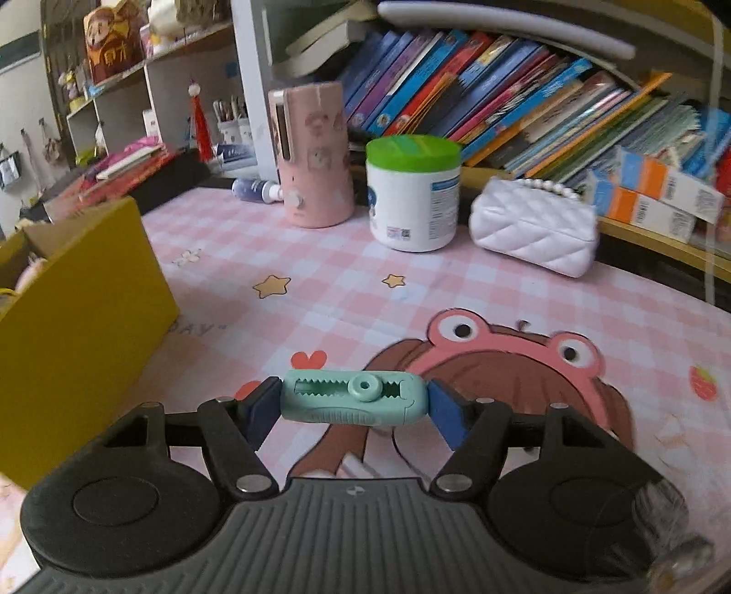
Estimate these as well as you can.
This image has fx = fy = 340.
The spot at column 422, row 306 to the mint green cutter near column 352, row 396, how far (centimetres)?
Estimated: 15.7 cm.

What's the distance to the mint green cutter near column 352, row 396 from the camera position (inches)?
That's 4.9 in.

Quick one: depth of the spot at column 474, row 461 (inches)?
Roughly 2.5 in.

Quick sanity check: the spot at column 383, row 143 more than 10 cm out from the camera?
yes

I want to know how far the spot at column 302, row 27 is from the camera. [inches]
Roughly 15.5 in.

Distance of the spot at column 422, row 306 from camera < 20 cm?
no

